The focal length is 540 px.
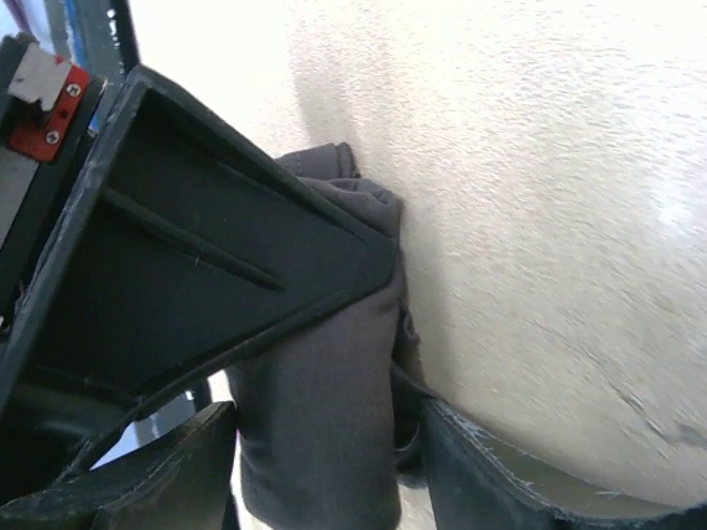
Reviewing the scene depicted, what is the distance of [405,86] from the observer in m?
0.14

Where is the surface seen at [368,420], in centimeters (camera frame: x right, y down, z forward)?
(0.4, 3.9, 13.4)

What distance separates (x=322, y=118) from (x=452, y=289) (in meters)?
0.07

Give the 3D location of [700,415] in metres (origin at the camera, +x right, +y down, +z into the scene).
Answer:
(0.064, 0.028, 0.101)

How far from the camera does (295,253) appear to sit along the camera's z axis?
12.6 cm

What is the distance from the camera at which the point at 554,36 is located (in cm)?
11.0

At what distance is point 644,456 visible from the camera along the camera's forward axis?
0.362ft

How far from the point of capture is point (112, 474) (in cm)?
8.3

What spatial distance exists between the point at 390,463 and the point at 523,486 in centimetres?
6.3

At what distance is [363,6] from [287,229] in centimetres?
7.0

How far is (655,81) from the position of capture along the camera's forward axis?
0.320ft

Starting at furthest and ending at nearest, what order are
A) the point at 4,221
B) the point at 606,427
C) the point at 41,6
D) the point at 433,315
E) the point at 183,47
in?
the point at 41,6 > the point at 183,47 > the point at 433,315 > the point at 606,427 > the point at 4,221

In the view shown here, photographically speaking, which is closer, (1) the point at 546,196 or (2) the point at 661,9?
(2) the point at 661,9

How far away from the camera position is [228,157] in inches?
4.42

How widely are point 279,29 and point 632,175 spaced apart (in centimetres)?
12.5

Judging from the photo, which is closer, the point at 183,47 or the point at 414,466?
the point at 414,466

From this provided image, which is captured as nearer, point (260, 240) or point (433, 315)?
point (260, 240)

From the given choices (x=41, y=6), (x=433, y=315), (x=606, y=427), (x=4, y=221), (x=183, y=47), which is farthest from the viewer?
(x=41, y=6)

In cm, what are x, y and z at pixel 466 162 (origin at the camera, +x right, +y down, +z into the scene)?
(2.7, -2.5, 13.2)

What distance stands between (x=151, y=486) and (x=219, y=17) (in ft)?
0.60

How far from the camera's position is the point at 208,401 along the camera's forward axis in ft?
0.94

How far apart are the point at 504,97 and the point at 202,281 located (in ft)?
0.25

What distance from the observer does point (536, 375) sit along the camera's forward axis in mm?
127
